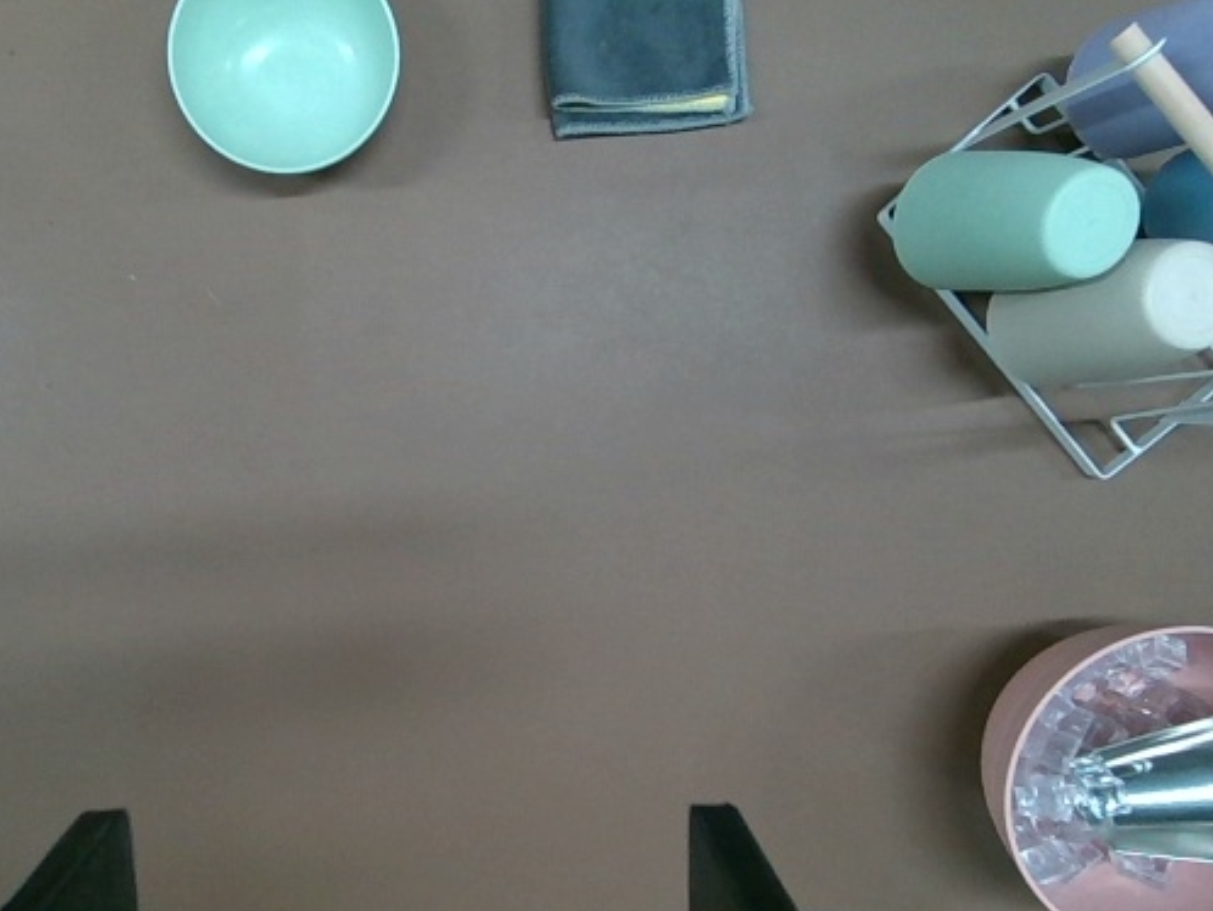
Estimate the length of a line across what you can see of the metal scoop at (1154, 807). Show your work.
Physical span ≈ 7.7 cm
Endpoints: (1154, 731), (1154, 858)
Span in the image = 858 − 731 = 127 px
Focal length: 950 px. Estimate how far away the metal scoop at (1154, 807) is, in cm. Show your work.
Depth = focal length × physical span / span in the image = 950 × 7.7 / 127 = 57.6 cm
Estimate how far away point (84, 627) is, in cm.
63.3
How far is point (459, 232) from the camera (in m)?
0.605
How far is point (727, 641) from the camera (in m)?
0.625
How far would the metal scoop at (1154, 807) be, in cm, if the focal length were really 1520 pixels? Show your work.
Depth = focal length × physical span / span in the image = 1520 × 7.7 / 127 = 92.2 cm
